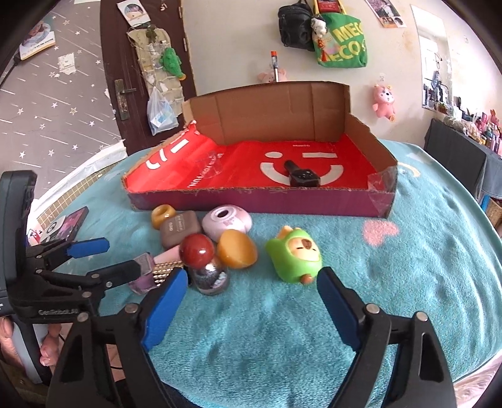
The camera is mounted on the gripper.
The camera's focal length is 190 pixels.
Is the green toy near 293,251 small enough across to fit a 8.8 centimetres opening? (Y/N) -> Y
Could you figure out which of the green toy near 293,251 and the cardboard tray near 283,111 is farther away? Reply in plain English. -> In terms of distance to the camera, between the green toy near 293,251 and the cardboard tray near 283,111 the larger belongs to the cardboard tray.
Report the point-to-point distance between the green toy near 293,251 and the cardboard tray near 283,111. Reply in plain English. -> The segment joining the green toy near 293,251 and the cardboard tray near 283,111 has a length of 34.2 centimetres.
